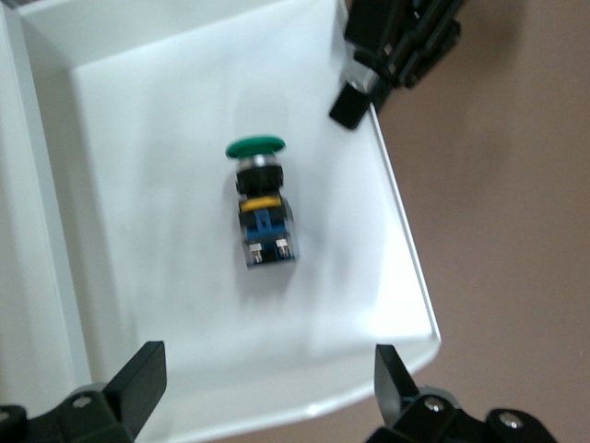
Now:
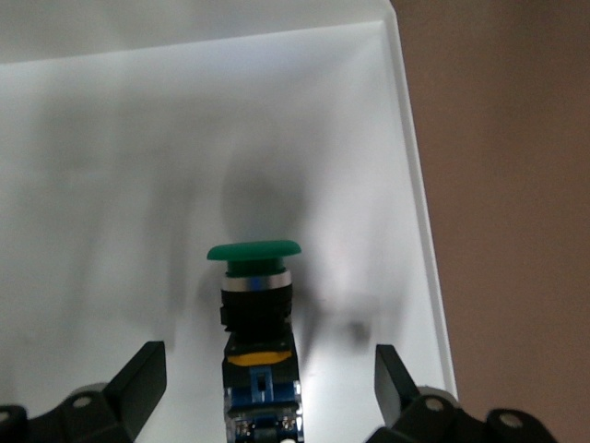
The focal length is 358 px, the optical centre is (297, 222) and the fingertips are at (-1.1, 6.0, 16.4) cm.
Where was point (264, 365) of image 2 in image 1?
[263, 208]
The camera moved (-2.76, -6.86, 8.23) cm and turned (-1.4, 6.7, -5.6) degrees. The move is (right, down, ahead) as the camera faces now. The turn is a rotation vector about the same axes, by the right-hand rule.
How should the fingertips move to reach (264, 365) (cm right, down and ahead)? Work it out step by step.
Same point in image 1: (263, 208)
Lens distortion: small
Without the rotation = (263, 208) rotated by (1.4, -6.7, 5.6) degrees = (222, 194)
Parallax in y = 194 − 365 = -171 px
Pixels from centre = 194 − 222 = -28 px
Depth = (focal length × move down − pixels from centre × move ahead) ÷ parallax = (358 × (-6.86) − (-28) × 8.23) ÷ (-171) = (-2455.88 − (-230.44)) ÷ (-171) = -2225.44 ÷ (-171) = 13.0 cm
Right of the camera = (x − centre x) × depth ÷ focal length = (264 − 297) × 13.0 ÷ 358 = -1.2 cm
Down from the camera = (y − centre y) × depth ÷ focal length = (365 − 222) × 13.0 ÷ 358 = 5.2 cm
Offset = (right, down, depth) − fingertips = (-1.2, 5.2, 13.0) − (-1.1, 6.0, 16.4) = (-0.1, -0.8, -3.4) cm
Is that point where the fingertips would close? maybe
